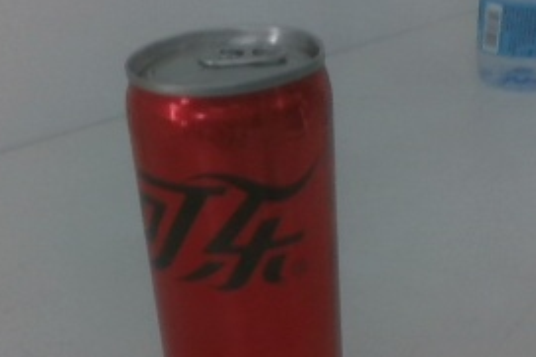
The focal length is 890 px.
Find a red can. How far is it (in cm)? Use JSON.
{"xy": [231, 139], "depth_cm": 21.6}
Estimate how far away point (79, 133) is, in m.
0.592
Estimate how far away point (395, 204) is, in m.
0.477
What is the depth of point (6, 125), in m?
0.568
